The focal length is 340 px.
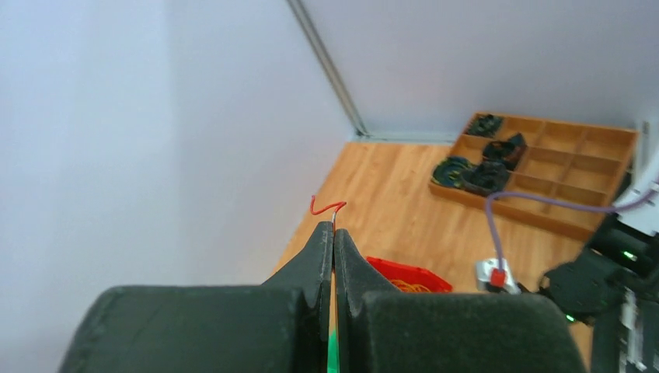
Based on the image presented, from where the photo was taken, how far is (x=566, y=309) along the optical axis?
39.3cm

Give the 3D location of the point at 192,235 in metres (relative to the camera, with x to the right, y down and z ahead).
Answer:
(-0.312, 0.100, 0.728)

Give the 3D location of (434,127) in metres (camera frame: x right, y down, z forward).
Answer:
(0.298, -0.188, 1.014)

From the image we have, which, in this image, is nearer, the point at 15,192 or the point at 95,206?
the point at 15,192

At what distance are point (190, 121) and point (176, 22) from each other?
0.624ft

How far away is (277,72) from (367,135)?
0.403 meters

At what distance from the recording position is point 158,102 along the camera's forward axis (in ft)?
2.093

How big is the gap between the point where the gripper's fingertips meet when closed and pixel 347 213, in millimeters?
789

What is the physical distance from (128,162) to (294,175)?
43.7 centimetres

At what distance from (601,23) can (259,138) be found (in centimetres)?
74.3

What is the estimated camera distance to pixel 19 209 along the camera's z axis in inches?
19.55

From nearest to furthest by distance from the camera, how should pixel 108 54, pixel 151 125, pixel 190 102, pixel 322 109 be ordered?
pixel 108 54
pixel 151 125
pixel 190 102
pixel 322 109

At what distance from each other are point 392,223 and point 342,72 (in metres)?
0.478

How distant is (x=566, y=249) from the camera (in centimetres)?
63.8

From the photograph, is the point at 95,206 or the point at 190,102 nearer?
the point at 95,206

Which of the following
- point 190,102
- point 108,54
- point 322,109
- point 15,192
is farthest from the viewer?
point 322,109

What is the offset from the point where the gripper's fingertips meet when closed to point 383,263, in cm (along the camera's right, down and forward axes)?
(10.3, 13.7, 56.3)

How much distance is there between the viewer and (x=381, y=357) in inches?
1.23

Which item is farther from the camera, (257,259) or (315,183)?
(315,183)

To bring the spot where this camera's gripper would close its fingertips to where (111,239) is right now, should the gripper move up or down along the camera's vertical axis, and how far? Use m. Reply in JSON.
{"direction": "down", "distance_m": 0.072}

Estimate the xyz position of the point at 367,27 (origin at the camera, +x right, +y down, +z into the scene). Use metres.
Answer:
(0.082, -0.409, 0.842)

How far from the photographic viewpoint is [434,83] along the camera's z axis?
2.906 feet

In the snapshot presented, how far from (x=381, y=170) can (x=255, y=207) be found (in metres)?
0.376

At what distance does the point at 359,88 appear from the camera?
1.020m

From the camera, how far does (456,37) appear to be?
0.762 meters

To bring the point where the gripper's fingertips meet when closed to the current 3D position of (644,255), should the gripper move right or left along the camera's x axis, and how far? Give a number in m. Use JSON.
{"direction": "right", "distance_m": 0.367}

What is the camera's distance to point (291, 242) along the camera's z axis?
96.3 centimetres
